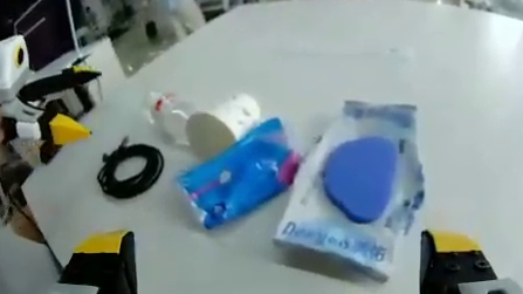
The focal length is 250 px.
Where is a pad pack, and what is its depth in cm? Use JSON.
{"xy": [242, 176], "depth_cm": 25.1}
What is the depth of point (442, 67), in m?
0.386
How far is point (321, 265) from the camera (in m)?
0.185
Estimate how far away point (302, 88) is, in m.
0.406
